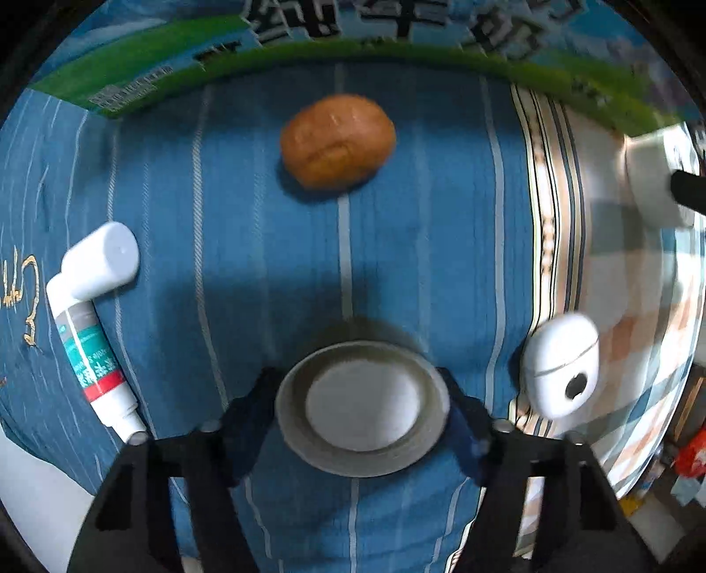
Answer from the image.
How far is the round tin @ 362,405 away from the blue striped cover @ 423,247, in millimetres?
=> 61 mm.
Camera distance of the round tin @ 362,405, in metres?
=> 0.09 m.
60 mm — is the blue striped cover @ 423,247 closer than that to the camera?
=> No.
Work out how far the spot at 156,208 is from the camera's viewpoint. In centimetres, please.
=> 9 cm.
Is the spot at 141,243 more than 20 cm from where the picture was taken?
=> No.
